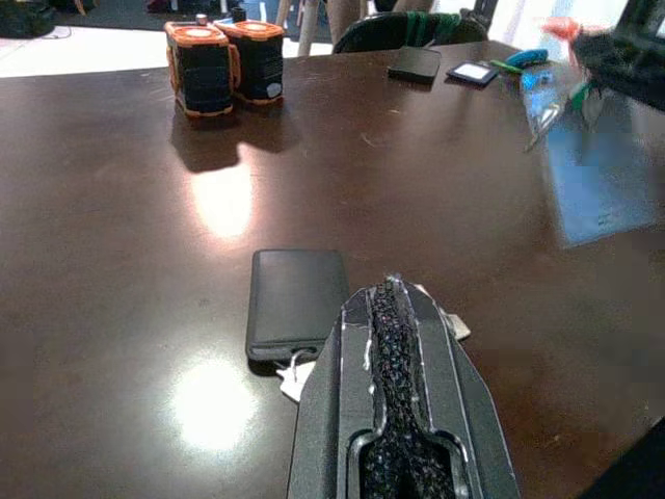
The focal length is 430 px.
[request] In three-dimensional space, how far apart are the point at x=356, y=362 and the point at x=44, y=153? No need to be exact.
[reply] 436 millimetres
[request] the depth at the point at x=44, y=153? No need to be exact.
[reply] 398 millimetres
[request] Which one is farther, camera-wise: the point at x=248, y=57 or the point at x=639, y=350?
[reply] the point at x=248, y=57
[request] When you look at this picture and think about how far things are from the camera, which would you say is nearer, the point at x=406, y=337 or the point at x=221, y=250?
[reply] the point at x=406, y=337
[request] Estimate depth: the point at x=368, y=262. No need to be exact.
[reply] 321 millimetres
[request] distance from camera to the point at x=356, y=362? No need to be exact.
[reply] 80 millimetres
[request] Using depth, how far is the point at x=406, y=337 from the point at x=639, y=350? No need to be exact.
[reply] 268 millimetres
